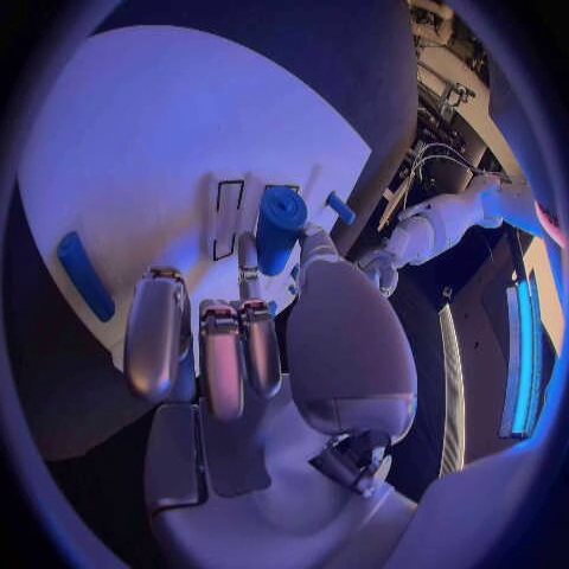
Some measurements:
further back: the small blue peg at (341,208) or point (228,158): small blue peg at (341,208)
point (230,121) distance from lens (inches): 3
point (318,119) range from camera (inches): 4
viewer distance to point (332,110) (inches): 5
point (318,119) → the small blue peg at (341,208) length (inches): 4
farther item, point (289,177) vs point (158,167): point (289,177)
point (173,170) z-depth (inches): 3
